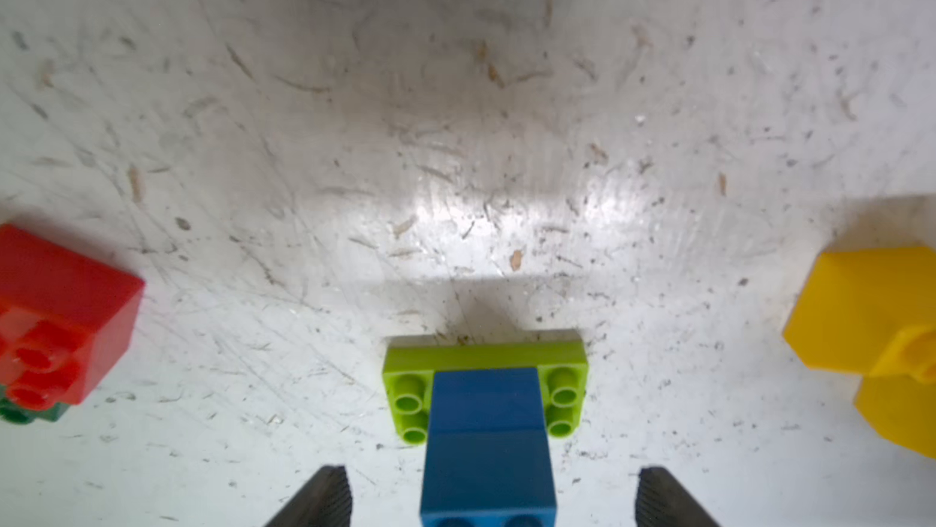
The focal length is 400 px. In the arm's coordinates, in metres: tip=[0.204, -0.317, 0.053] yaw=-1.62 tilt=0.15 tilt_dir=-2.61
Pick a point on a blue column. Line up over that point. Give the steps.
Blue column: at (488, 449)
Where the gripper would land: (493, 487)
Gap right in the picture ≈ 0.000 m
Gap up in the picture ≈ 0.003 m
Picture right, in the arm's axes = (cos(yaw), sin(yaw)) = (cos(-1.62), sin(-1.62)) = (-0.049, -0.999)
Picture up, in the arm's axes = (-sin(yaw), cos(yaw)) = (0.999, -0.049)
Move = gap right · picture right + gap up · picture up = 0.000 · (-0.049, -0.999) + 0.003 · (0.999, -0.049) = (0.003, 0.000) m
Goal = tip + move = (0.204, -0.317) + (0.003, 0.000) = (0.207, -0.317) m
Distance to move = √(0.003² + 0.000²) = 0.003 m
Lined up before moving (within 0.02 m)? 0.003 < 0.02, so yes
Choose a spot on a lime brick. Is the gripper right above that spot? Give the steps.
Lime brick: at (564, 394)
Where the gripper would land: (493, 487)
Gap right in the picture ≈ 0.024 m
Gap up in the picture ≈ -0.008 m, ignoring height (the point only appears above the landing spot because of the viewpoint)
Picture right, in the arm's axes = (cos(yaw), sin(yaw)) = (cos(-1.62), sin(-1.62)) = (-0.049, -0.999)
Picture up, in the arm's axes = (-sin(yaw), cos(yaw)) = (0.999, -0.049)
Move = gap right · picture right + gap up · picture up = 0.024 · (-0.049, -0.999) + (-0.008) · (0.999, -0.049) = (-0.009, -0.024) m
Goal = tip + move = (0.204, -0.317) + (-0.009, -0.024) = (0.195, -0.341) m
Distance to move = √((-0.009)² + (-0.024)²) = 0.026 m
Lined up (within 0.02 m)? 0.026 ≥ 0.02, so no
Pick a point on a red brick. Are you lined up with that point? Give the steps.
Red brick: at (32, 300)
Where the gripper would land: (493, 487)
Gap right in the picture ≈ -0.104 m
Gap up in the picture ≈ 0.037 m
Picture right, in the arm's axes = (cos(yaw), sin(yaw)) = (cos(-1.62), sin(-1.62)) = (-0.049, -0.999)
Picture up, in the arm's axes = (-sin(yaw), cos(yaw)) = (0.999, -0.049)
Move = gap right · picture right + gap up · picture up = -0.104 · (-0.049, -0.999) + 0.037 · (0.999, -0.049) = (0.042, 0.102) m
Goal = tip + move = (0.204, -0.317) + (0.042, 0.102) = (0.246, -0.215) m
Distance to move = √(0.042² + 0.102²) = 0.110 m
Lined up (within 0.02 m)? 0.110 ≥ 0.02, so no
